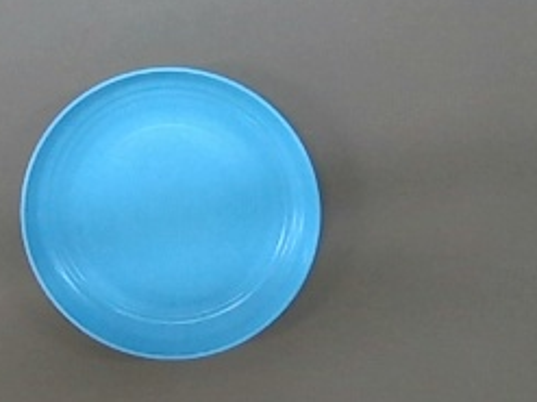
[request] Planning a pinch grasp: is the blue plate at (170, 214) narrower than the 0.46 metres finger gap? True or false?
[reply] True.
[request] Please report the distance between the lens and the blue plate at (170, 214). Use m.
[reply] 0.575 metres.
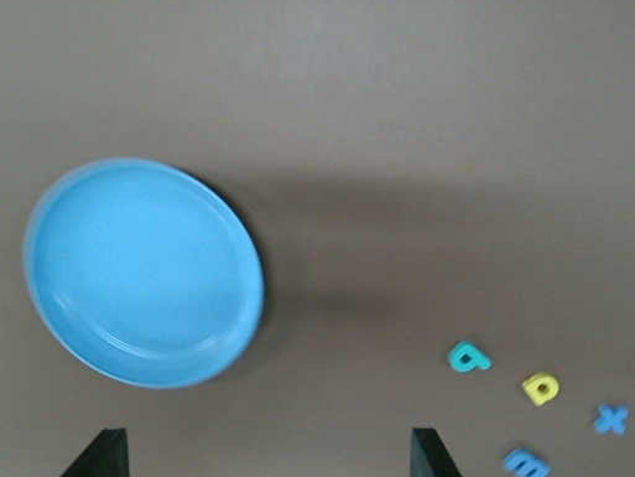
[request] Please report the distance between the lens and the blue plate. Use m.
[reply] 0.413 metres.
